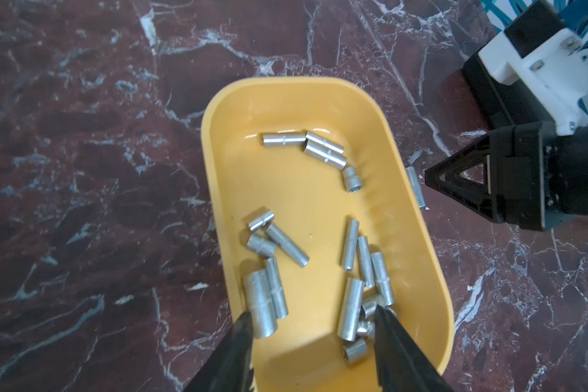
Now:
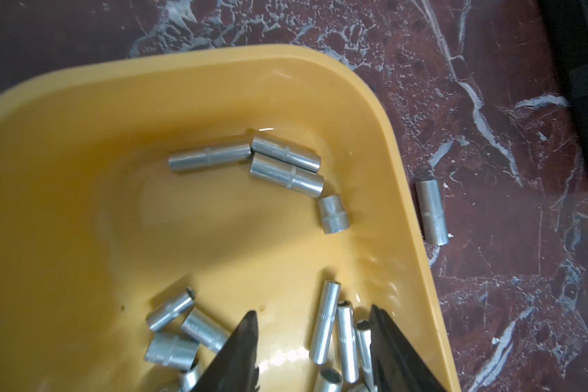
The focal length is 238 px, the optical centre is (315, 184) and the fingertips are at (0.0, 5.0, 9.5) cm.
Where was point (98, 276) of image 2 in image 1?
[223, 193]
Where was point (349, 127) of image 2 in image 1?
[363, 129]
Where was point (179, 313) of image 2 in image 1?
[265, 223]
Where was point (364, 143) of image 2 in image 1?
[373, 138]
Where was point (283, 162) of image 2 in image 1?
[324, 147]
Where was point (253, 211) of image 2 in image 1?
[304, 174]
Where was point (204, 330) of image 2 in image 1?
[279, 235]
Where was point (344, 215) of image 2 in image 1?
[359, 178]
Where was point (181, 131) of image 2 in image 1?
[268, 124]
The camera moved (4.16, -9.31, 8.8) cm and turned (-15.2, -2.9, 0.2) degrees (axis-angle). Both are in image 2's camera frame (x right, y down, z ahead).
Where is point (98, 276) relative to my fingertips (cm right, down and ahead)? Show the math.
Same point in image 1: (223, 193)
Lens distortion: small
Corrected for the turn = (223, 193) rotated by (15.2, 2.9, -0.2) degrees = (234, 130)
Parallax in y = 130 - 276 = -146 px
Pixels from centre = 130 - 184 = -54 px
Depth = (focal length * move down - pixels from centre * move ahead) / parallax = (238 * (-9.31) - (-54) * 8.8) / (-146) = (-2215.78 - (-475.2)) / (-146) = -1740.58 / (-146) = 11.9 cm
Right of the camera ≈ -10.9 cm
Down from the camera ≈ 4.3 cm
Offset = (right, down, depth) - fingertips = (-10.9, 4.3, 11.9) - (0.0, 5.0, 9.5) = (-10.9, -0.7, 2.4) cm
Would closing now pinch that exact spot? no
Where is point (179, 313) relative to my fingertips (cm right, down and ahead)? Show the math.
Same point in image 1: (265, 223)
Lens distortion: small
Corrected for the turn = (265, 223) rotated by (15.2, 2.9, -0.2) degrees = (278, 160)
Parallax in y = 160 - 313 = -153 px
Pixels from centre = 160 - 184 = -24 px
Depth = (focal length * move down - pixels from centre * move ahead) / parallax = (238 * (-9.31) - (-24) * 8.8) / (-153) = (-2215.78 - (-211.2)) / (-153) = -2004.58 / (-153) = 13.1 cm
Right of the camera ≈ -7.5 cm
Down from the camera ≈ 6.7 cm
Offset = (right, down, depth) - fingertips = (-7.5, 6.7, 13.1) - (0.0, 5.0, 9.5) = (-7.5, 1.7, 3.6) cm
Would closing now pinch that exact spot? no
